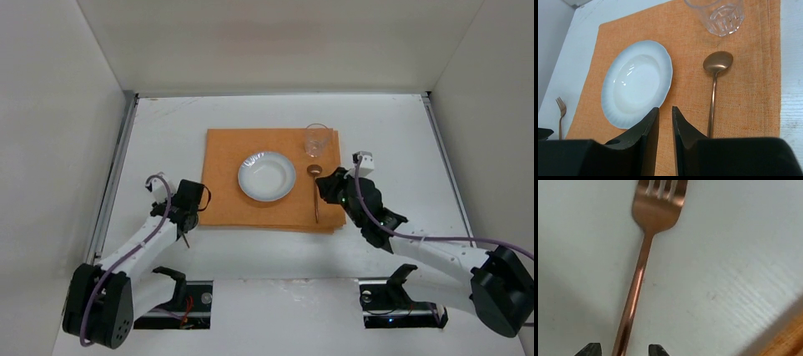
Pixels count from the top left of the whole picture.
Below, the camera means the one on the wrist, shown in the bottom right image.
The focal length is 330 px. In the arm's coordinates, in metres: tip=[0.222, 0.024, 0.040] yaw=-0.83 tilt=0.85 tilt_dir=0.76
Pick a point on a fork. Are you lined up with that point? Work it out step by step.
Fork: pixel (640, 260)
Where the gripper would land if lowered vertically: (632, 341)
Error right in the image ≈ 0.004 m
Error up in the image ≈ 0.043 m
Image right, in the arm's axes = (cos(yaw), sin(yaw)) = (cos(-0.83), sin(-0.83)) = (0.675, -0.738)
Image up, in the arm's axes = (-sin(yaw), cos(yaw)) = (0.738, 0.675)
Move = error right · image right + error up · image up = 0.004 · (0.675, -0.738) + 0.043 · (0.738, 0.675) = (0.034, 0.026) m
New position = tip + move = (0.222, 0.024) + (0.034, 0.026) = (0.256, 0.050) m
Length of the move = √(0.034² + 0.026²) = 0.043 m
Lined up (within 0.02 m)? 0.043 ≥ 0.02, so no
